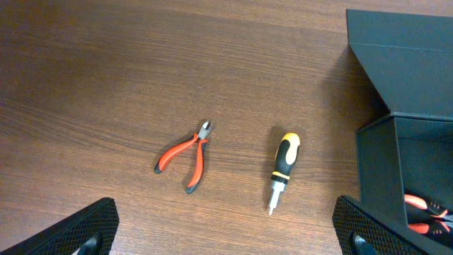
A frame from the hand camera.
- end effector to the orange-and-black pliers at (199,137) axial: 24 cm
- fingertip approach distance the screwdriver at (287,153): 20 cm
- the orange-and-black pliers at (199,137) left-right relation to gripper: Left
- the screwdriver sideways correction: Right by 9 cm
